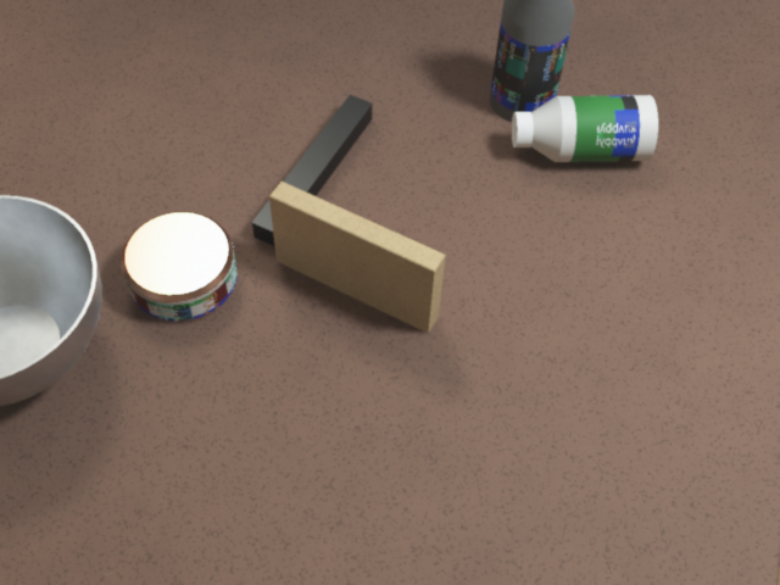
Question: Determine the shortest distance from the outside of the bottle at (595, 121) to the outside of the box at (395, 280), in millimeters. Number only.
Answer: 172

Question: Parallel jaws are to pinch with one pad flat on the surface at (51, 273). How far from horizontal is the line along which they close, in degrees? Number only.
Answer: 44

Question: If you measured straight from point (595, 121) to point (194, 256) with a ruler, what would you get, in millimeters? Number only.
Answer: 345

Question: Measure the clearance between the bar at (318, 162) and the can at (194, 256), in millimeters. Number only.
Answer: 25

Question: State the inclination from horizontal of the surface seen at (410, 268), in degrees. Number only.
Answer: 90

